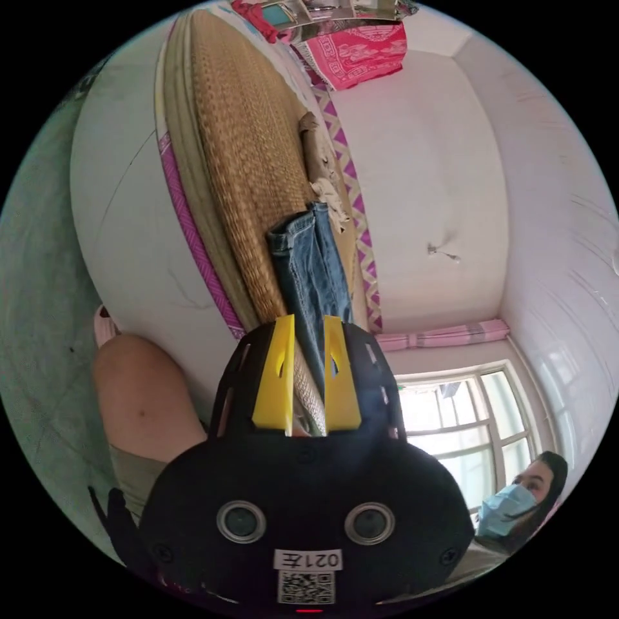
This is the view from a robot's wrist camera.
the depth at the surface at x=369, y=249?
From the viewpoint of this photo, the surface at x=369, y=249 is 8.1 ft away.

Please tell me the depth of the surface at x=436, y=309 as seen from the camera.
Along the camera's viewing axis, the surface at x=436, y=309 is 8.8 ft out.

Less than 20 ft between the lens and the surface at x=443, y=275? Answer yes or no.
yes

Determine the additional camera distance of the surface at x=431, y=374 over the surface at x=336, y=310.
The extra depth of the surface at x=431, y=374 over the surface at x=336, y=310 is 6.0 ft.

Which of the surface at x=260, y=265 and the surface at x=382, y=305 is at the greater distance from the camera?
Between the surface at x=260, y=265 and the surface at x=382, y=305, the object deeper in the scene is the surface at x=382, y=305.

